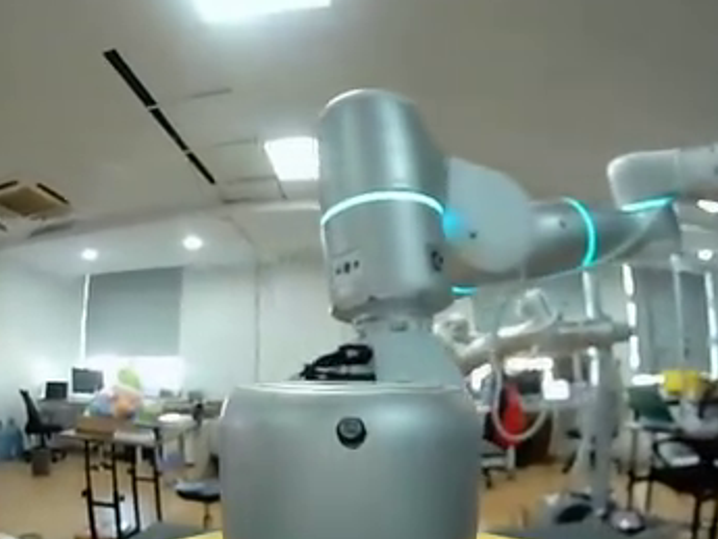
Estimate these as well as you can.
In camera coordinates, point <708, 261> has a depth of 4.1 m.
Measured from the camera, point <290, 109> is 2.7 m away.
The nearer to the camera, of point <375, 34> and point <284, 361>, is point <375, 34>.
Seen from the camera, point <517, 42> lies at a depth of 2.0 m.
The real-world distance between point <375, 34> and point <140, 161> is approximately 2.0 m.
